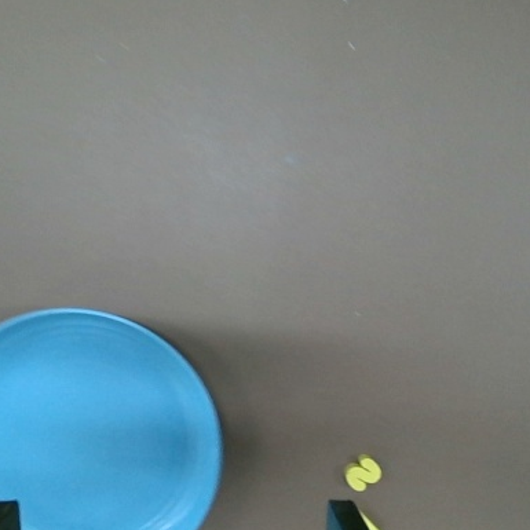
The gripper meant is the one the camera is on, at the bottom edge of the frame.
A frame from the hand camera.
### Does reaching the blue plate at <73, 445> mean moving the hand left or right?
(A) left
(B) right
(A) left

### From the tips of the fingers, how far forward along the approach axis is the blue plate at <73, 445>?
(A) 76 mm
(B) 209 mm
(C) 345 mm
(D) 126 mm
(B) 209 mm

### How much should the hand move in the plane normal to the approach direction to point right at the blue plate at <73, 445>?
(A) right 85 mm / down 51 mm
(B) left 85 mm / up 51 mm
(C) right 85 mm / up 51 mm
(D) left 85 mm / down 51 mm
(D) left 85 mm / down 51 mm

